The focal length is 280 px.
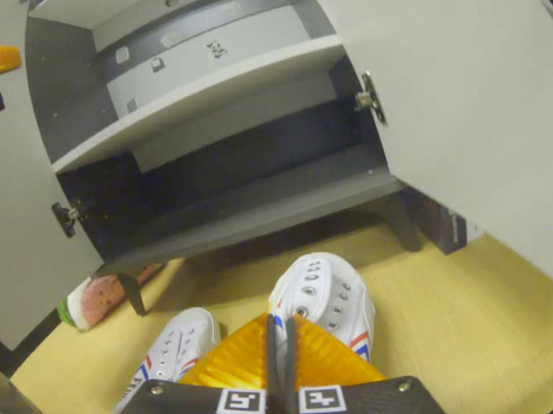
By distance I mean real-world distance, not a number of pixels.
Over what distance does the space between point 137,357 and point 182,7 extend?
81.2cm

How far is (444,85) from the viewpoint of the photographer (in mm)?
126

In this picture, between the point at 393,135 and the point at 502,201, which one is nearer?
the point at 502,201

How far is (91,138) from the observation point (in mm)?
289

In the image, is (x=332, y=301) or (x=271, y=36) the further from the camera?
(x=271, y=36)

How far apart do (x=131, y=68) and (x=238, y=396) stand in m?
0.729

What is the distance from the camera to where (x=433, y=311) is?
22.3 centimetres

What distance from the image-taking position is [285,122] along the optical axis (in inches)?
20.45

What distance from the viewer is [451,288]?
0.239 m

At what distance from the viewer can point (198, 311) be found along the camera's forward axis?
308 millimetres

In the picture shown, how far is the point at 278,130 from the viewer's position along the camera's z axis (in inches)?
20.69

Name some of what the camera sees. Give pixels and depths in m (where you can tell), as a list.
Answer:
- dark box (443, 229): 0.276 m
- white shoe (326, 298): 0.158 m
- watermelon-slice toy (100, 298): 0.409 m
- wooden floor (494, 331)

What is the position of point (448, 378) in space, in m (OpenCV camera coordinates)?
(0.143, 0.163, 0.146)

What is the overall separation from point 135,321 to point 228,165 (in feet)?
1.295

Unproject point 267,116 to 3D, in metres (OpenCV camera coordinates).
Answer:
(-0.018, -0.207, 0.517)

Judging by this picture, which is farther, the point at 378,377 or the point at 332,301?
the point at 332,301

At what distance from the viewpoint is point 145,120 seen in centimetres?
30.3

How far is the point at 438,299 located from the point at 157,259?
34.1 centimetres
